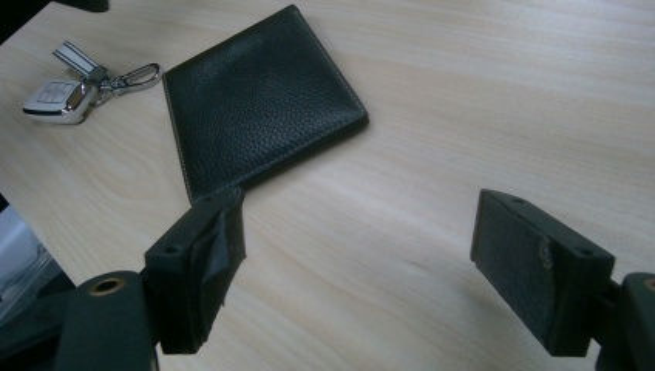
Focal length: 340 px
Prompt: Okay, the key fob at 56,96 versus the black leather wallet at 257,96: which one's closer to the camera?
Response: The black leather wallet is nearer the lens.

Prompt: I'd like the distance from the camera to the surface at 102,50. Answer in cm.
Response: 31 centimetres.

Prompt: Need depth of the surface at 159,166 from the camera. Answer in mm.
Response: 209 millimetres or so.

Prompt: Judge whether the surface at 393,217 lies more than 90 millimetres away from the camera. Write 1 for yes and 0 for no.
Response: 1

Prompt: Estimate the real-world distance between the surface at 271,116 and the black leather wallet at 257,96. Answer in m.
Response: Just about 0.02 metres.

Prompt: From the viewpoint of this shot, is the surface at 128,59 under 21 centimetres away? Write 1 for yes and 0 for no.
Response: 0

